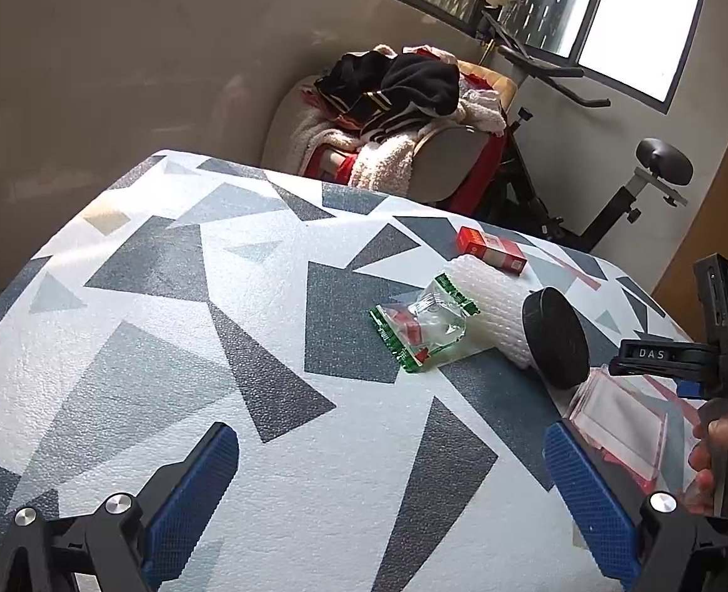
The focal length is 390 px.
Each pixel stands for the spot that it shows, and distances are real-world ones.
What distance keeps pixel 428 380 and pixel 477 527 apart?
0.118m

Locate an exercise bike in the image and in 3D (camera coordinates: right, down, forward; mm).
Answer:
(609, 217), at (776, -259, 1029)

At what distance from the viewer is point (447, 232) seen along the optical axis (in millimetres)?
543

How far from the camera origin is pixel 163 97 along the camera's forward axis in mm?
884

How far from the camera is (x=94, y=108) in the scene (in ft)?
2.494

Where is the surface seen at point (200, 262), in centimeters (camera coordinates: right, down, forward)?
(-14.7, -3.1, 32.3)

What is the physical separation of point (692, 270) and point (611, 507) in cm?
89.9

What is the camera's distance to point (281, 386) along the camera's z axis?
0.238 metres

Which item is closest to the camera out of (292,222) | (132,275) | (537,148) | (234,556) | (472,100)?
(234,556)

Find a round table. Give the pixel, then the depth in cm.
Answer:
[154,372], 21.4 cm

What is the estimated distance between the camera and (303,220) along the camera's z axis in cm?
44.7

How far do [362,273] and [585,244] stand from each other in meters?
1.046

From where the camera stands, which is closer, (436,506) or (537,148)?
(436,506)

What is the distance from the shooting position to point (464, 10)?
1.421m

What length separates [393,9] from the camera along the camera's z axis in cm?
112.4

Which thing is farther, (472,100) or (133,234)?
(472,100)

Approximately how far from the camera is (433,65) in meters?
0.857

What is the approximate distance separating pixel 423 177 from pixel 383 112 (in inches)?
8.28

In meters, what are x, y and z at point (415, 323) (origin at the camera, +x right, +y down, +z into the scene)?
(0.041, 0.022, 0.309)

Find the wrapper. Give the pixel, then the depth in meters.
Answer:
[426,323], 0.311 meters
